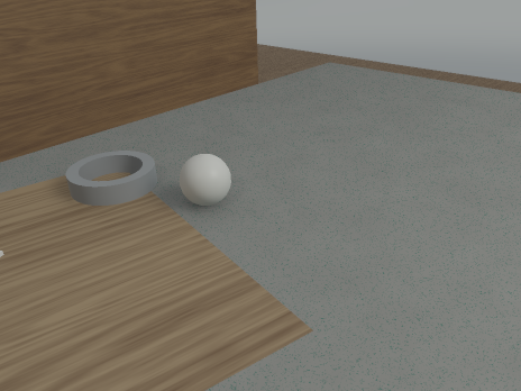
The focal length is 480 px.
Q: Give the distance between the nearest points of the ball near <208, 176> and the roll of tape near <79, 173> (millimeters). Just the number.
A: 50
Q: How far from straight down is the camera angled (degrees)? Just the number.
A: 62
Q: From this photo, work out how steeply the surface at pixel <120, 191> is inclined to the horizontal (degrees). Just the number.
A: 90
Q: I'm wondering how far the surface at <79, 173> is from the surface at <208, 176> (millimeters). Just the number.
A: 178
